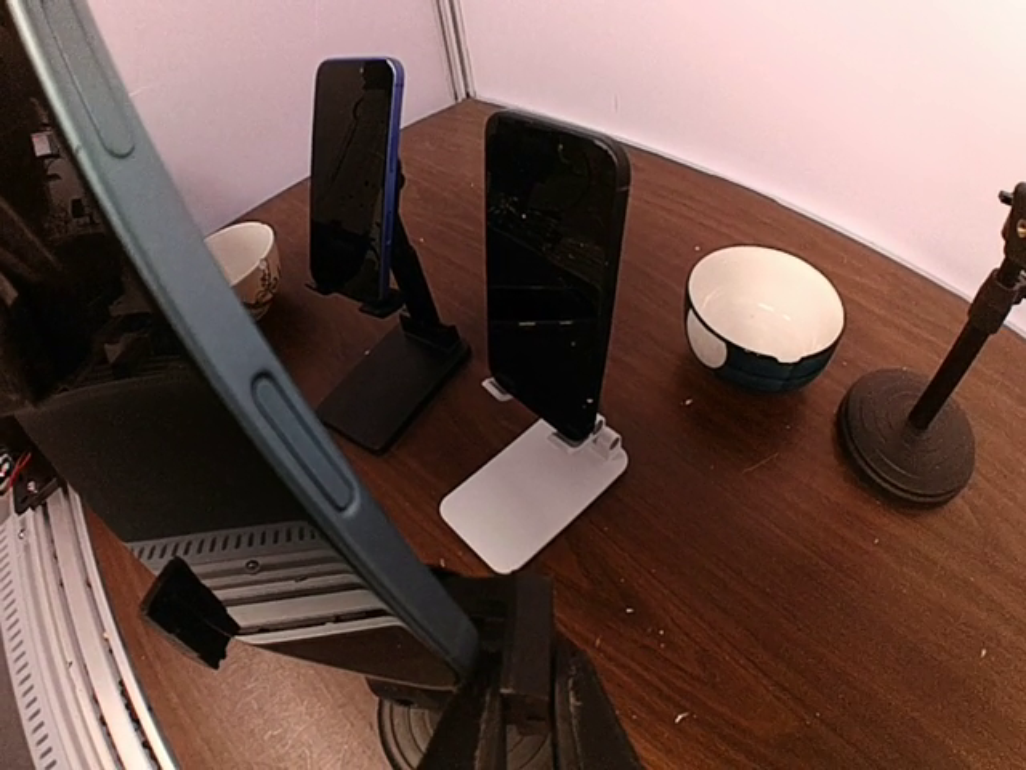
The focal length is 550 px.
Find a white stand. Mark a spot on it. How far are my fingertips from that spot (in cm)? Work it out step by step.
Where the fingertips would meet: pixel (529, 672), depth ≈ 9.2 cm
White stand: pixel (507, 512), depth ≈ 32.0 cm
Ahead = object depth - fingertip depth = 32.0 - 9.2 = 22.8 cm
Right of the fingertips ≈ -1.0 cm
Down from the fingertips ≈ 2.4 cm
Straight-line distance = sqrt(ahead^2 + right^2 + down^2) = sqrt(22.8^2 + (-1.0)^2 + 2.4^2) = 22.9 cm
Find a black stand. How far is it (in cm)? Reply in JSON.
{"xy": [906, 440], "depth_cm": 29.7}
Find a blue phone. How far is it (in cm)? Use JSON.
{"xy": [358, 95], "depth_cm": 26.5}
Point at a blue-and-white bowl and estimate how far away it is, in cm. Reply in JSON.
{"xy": [763, 316], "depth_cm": 37.4}
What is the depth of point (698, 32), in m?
0.487
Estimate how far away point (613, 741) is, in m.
0.061
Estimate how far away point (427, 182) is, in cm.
60.7
